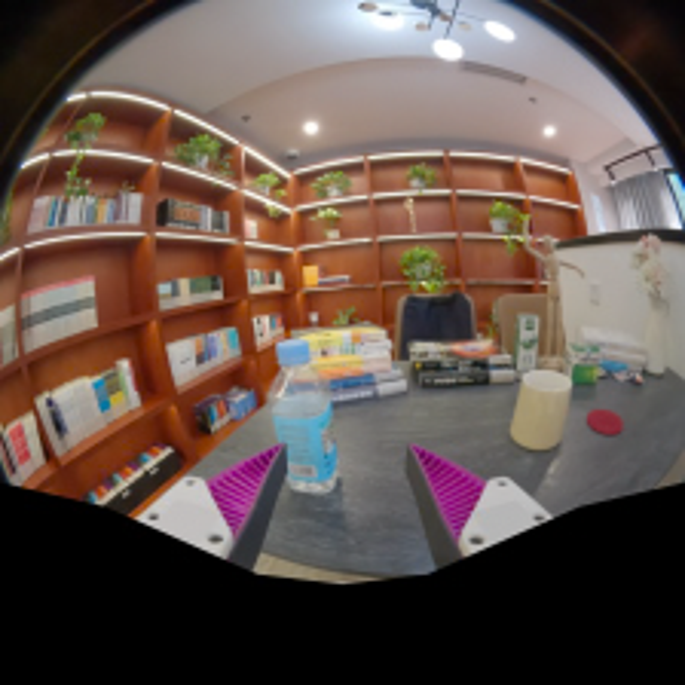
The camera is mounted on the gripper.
**Please tell me the depth of the cup as seen from the camera. [feet]**
0.8 ft

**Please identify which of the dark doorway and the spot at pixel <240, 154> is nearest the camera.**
I don't see the dark doorway anywhere in the frame.

**what depth is the grey table at <383, 429> at
[feet]**
1.3 ft

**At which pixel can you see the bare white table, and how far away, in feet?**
The camera can't see the bare white table from here.

